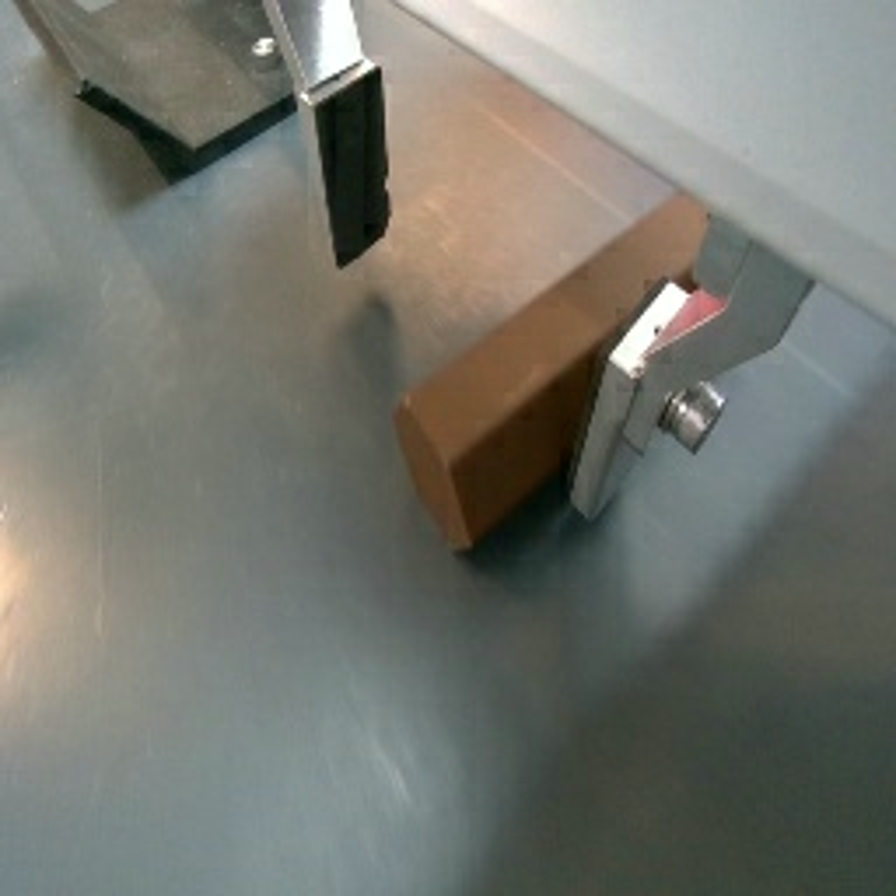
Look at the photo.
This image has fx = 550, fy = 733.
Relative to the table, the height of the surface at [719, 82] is 8.8 cm.
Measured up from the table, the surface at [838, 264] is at 8.1 cm.
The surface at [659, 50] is 8.8 cm above the table.
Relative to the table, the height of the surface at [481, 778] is 0.0 cm.
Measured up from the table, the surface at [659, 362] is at 3.9 cm.
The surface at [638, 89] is 8.4 cm above the table.
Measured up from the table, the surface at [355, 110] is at 3.7 cm.
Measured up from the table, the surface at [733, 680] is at 0.0 cm.
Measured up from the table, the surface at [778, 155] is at 8.6 cm.
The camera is 12.1 cm above the table.
